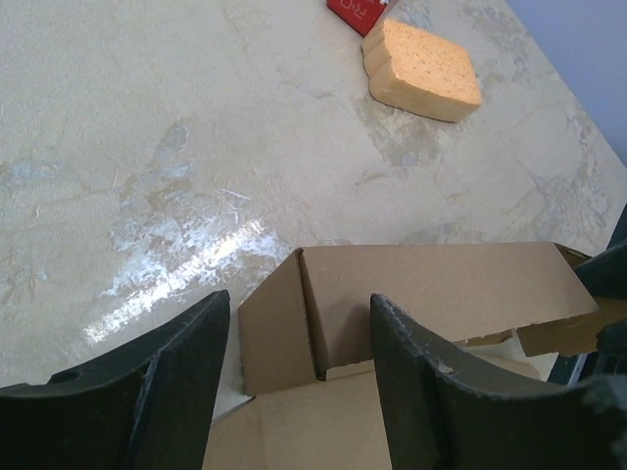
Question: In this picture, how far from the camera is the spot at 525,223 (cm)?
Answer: It's about 38.8 centimeters away.

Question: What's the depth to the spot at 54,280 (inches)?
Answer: The spot at 54,280 sits about 7.4 inches away.

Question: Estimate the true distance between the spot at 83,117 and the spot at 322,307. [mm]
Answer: About 185 millimeters apart.

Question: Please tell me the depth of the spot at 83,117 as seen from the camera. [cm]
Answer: Roughly 22.0 centimeters from the viewpoint.

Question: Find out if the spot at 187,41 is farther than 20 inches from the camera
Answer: No

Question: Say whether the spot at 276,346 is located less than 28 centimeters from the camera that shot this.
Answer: Yes

